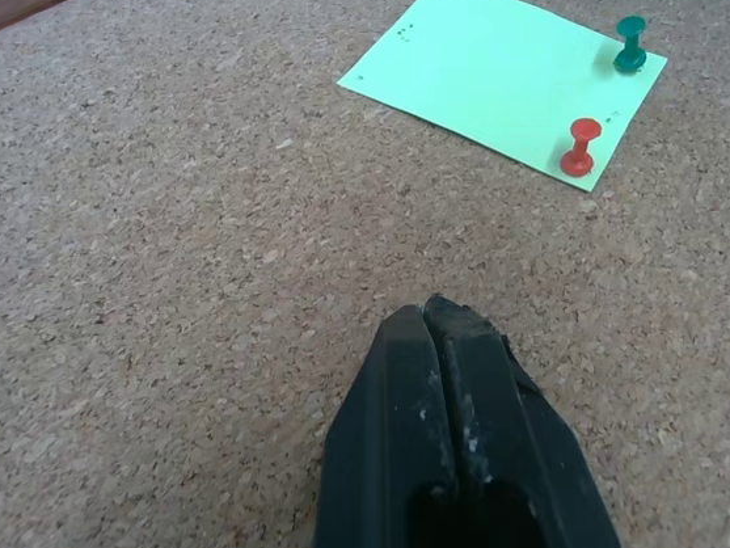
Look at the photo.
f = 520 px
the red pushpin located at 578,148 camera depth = 12.2 cm
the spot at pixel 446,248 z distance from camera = 11.7 cm
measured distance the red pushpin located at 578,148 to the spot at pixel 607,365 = 5.3 cm
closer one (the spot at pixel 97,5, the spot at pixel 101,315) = the spot at pixel 101,315
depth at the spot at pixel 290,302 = 11.0 cm
